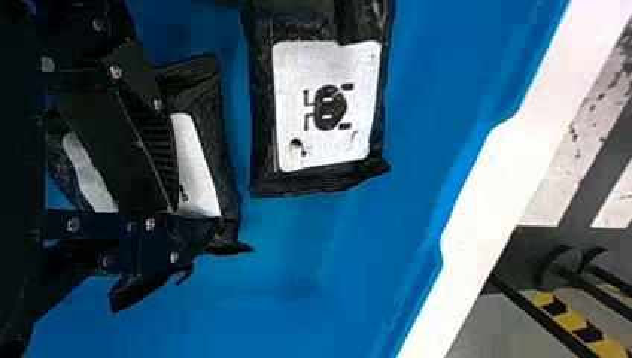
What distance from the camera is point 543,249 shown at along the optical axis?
1.686m

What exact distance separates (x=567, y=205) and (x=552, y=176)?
0.806ft

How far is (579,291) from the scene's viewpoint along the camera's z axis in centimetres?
192.1

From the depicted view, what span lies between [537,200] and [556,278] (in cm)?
67.1

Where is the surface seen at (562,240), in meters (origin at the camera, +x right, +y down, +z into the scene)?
(1.319, 0.338, 1.711)

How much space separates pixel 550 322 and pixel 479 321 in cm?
51.3

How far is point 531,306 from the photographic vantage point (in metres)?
1.357

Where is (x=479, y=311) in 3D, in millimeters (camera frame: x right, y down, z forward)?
(871, 714, 1713)

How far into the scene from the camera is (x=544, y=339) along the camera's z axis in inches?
78.25

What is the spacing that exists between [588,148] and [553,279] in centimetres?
81.5

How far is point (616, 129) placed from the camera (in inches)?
58.47

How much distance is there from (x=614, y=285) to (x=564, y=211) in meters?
0.839

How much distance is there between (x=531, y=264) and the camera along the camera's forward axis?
1.704 metres

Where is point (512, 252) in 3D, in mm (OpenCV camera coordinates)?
(982, 377, 1608)

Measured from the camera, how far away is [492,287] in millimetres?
1665

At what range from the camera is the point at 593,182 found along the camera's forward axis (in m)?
1.593

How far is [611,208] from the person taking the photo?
5.720 ft
